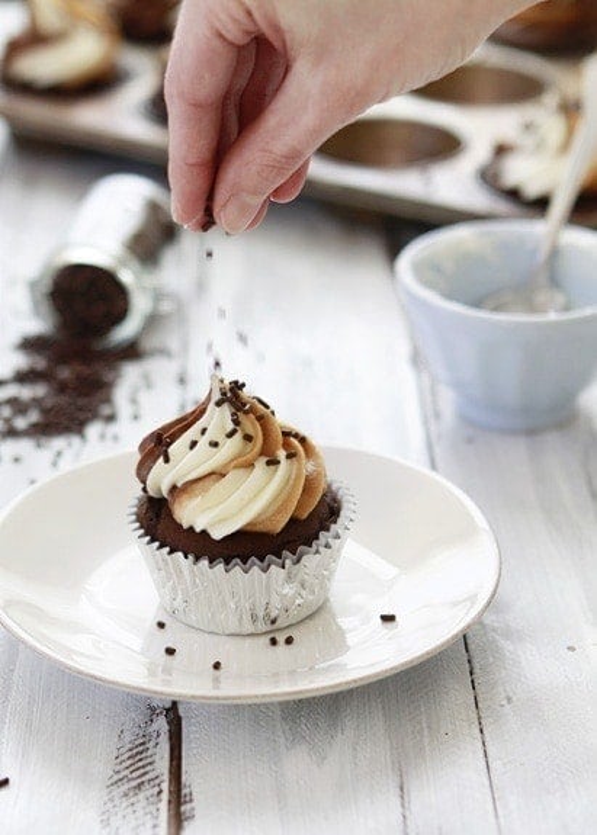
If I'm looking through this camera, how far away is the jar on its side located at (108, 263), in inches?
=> Looks like 36.1 inches.
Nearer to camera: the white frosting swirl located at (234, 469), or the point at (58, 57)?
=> The white frosting swirl located at (234, 469) sits closer.
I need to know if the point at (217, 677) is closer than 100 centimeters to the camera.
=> yep
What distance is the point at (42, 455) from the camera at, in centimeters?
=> About 82.9 centimeters from the camera.
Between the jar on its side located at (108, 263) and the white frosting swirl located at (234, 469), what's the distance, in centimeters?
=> My estimate is 24.2 centimeters.
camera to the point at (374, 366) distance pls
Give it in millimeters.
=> Roughly 906 millimeters from the viewpoint.
